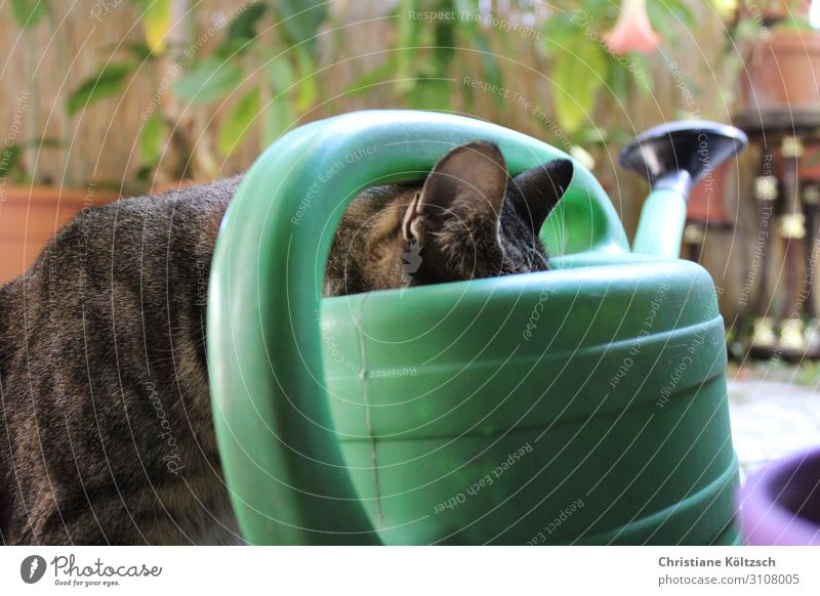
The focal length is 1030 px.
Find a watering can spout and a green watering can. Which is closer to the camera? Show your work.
Watering can spout: at (674, 175), depth ≈ 77.1 cm
Green watering can: at (470, 360), depth ≈ 52.1 cm
Depths: 52.1 < 77.1
Closer to the camera: green watering can
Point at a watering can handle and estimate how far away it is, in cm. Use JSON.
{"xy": [290, 295], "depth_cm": 49.6}
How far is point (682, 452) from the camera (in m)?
0.573
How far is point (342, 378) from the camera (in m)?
0.538
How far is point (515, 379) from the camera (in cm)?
52.7
